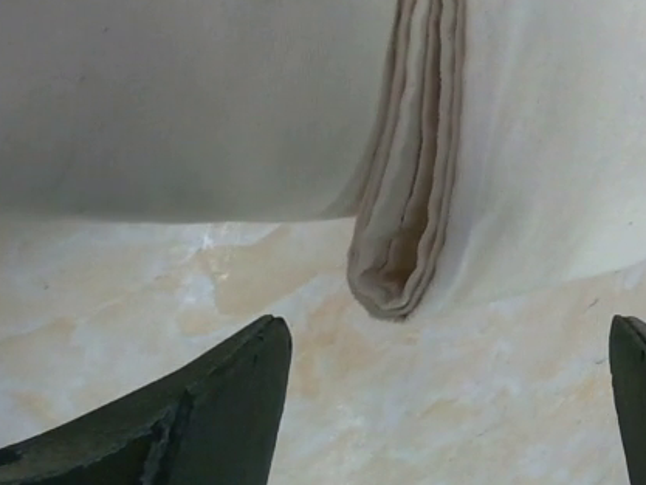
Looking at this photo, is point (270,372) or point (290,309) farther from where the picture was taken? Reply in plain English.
Looks like point (290,309).
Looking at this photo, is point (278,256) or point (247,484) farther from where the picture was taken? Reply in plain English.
Looks like point (278,256).
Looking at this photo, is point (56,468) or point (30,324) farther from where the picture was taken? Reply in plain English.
Looks like point (30,324).
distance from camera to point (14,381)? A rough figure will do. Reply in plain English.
Close to 190 millimeters.
